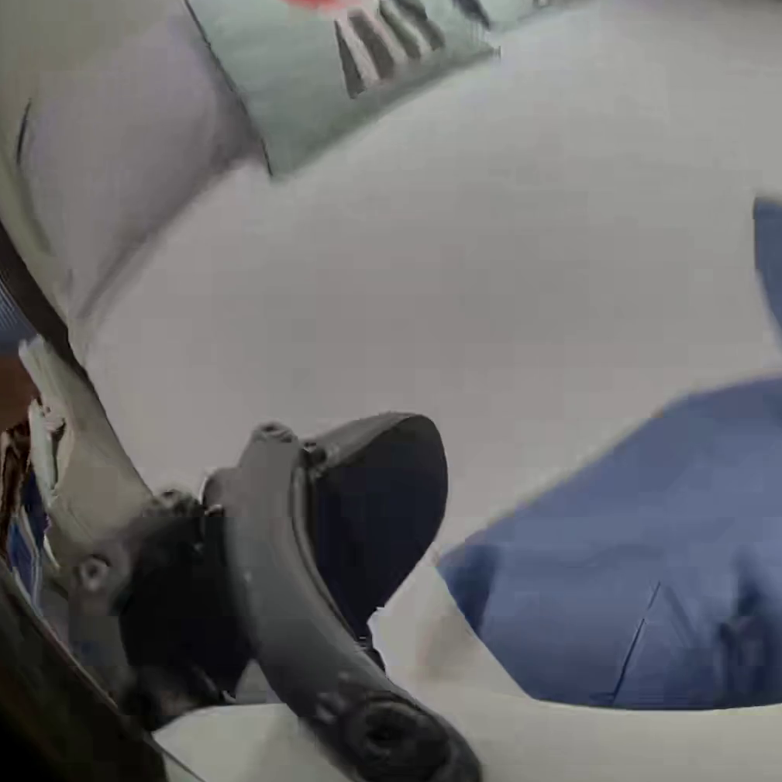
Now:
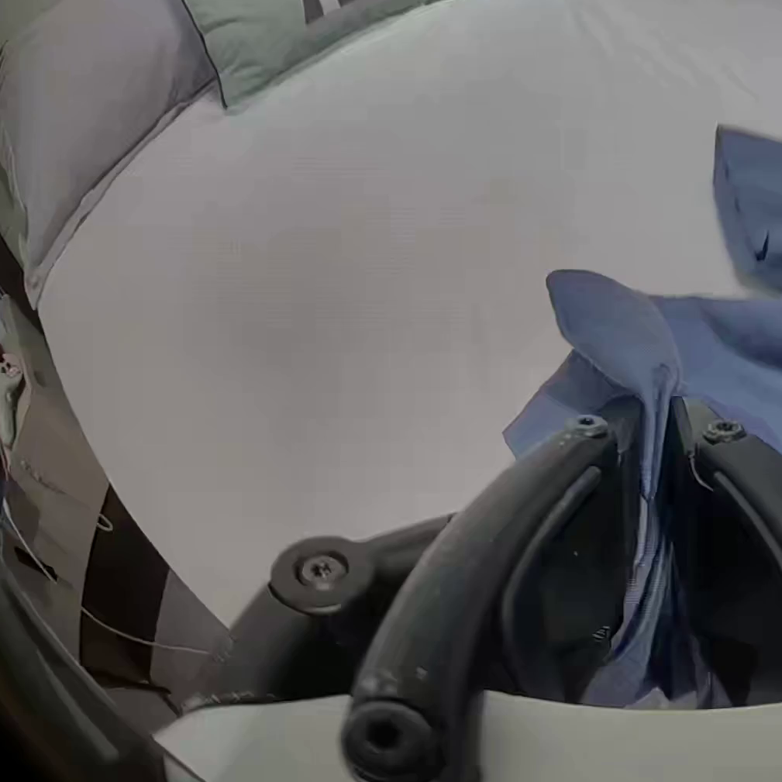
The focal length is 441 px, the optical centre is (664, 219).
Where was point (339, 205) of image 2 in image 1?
[406, 285]
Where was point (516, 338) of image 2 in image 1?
[588, 408]
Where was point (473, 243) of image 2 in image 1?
[540, 322]
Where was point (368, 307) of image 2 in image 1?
[448, 383]
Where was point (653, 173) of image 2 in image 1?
[696, 248]
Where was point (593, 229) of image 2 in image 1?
[647, 305]
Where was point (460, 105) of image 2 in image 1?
[510, 182]
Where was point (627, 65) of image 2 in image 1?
[661, 136]
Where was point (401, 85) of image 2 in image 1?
[449, 161]
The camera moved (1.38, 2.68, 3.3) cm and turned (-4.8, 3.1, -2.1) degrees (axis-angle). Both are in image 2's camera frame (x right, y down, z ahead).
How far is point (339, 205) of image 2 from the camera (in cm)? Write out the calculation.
In image 1: (406, 285)
Lens distortion: too large to triangulate
Estimated depth ~ 24.6 cm
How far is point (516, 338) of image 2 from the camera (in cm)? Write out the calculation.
In image 1: (588, 408)
Lens distortion: too large to triangulate
Estimated depth ~ 20.3 cm
